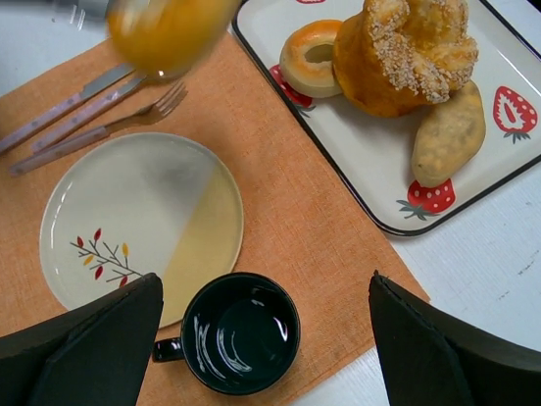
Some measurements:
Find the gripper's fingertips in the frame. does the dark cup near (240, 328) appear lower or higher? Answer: lower
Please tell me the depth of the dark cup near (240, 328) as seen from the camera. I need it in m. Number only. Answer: 0.354
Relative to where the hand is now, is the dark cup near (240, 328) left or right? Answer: left
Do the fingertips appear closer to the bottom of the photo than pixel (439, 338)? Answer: no
